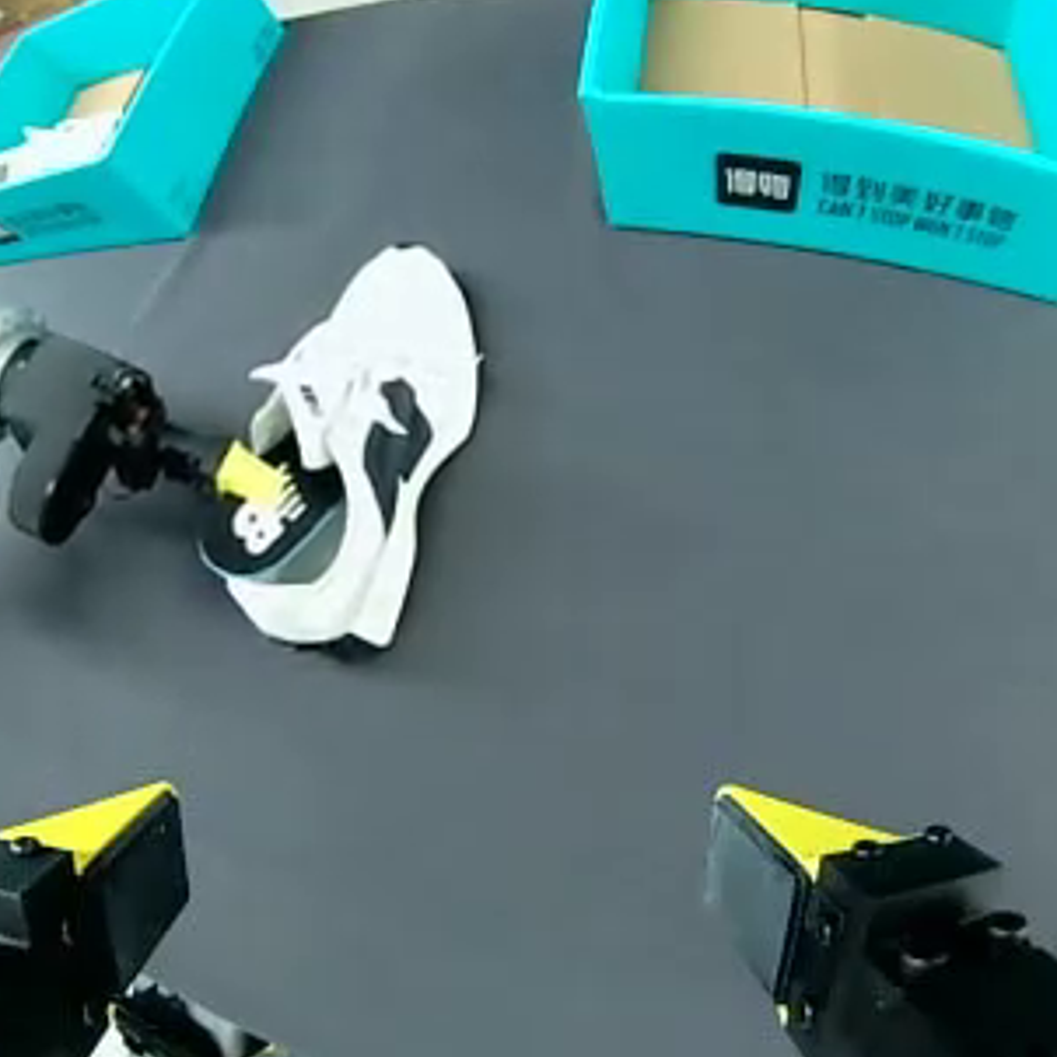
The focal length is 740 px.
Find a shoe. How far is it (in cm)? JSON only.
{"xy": [376, 390], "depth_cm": 44.8}
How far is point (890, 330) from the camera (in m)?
0.430
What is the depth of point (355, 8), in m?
0.666
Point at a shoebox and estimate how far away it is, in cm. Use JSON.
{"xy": [841, 75], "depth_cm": 47.2}
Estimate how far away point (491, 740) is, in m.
0.458
